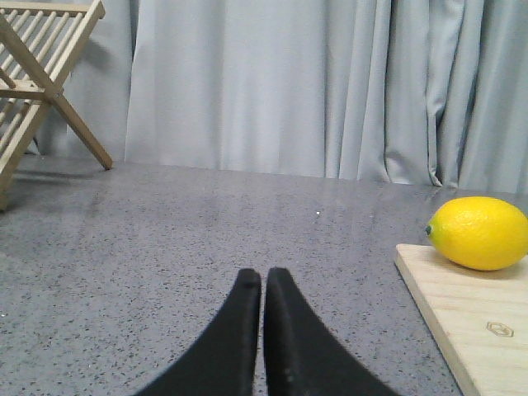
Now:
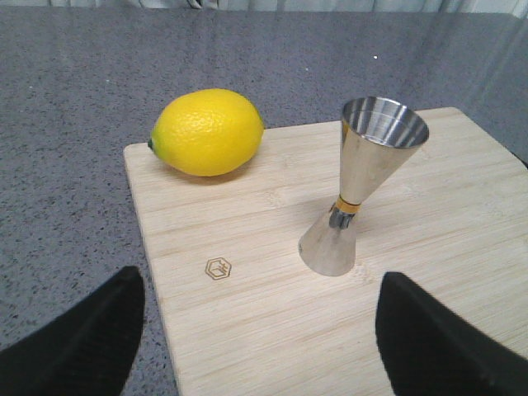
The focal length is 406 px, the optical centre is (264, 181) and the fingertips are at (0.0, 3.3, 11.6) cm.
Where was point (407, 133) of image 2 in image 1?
out of view
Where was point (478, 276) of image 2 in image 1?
out of view
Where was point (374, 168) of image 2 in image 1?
out of view
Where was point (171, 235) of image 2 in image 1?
[447, 299]
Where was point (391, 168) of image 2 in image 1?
out of view
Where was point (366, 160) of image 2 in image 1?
out of view
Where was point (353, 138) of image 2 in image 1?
out of view
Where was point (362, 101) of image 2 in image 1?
out of view
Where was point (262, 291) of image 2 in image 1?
out of view
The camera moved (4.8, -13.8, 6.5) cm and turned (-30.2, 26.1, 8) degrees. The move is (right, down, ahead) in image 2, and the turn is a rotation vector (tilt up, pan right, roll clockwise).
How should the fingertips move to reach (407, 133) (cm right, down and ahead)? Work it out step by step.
Match in image 1: out of view, so can't triangulate
Depth by eye ≈ 22.2 cm
Right of the camera = (x − centre x) × depth ÷ focal length = (407 − 264) × 22.2 ÷ 406 = 7.8 cm
Down from the camera = (y − centre y) × depth ÷ focal length = (133 − 181) × 22.2 ÷ 406 = -2.6 cm
Offset = (right, down, depth) − fingertips = (7.8, -2.6, 22.2) − (0.0, 3.3, 11.6) = (7.8, -5.9, 10.6) cm
Would the fingertips close on that exact spot? no
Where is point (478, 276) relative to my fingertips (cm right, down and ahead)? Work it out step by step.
Match in image 1: out of view, so can't triangulate
Depth by eye ≈ 30.0 cm
Right of the camera ≈ 15.6 cm
Down from the camera ≈ 7.0 cm
Offset = (right, down, depth) − fingertips = (15.6, 7.0, 30.0) − (0.0, 3.3, 11.6) = (15.6, 3.7, 18.4) cm
Would the fingertips close on that exact spot? no
